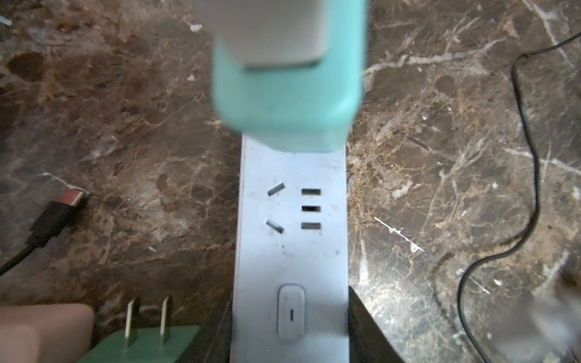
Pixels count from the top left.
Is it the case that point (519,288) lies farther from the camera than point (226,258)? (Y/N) Y
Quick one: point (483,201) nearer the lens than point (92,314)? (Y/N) N
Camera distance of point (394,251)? about 11.8 cm
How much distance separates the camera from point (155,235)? about 10.1 cm
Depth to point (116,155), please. about 10.4 cm
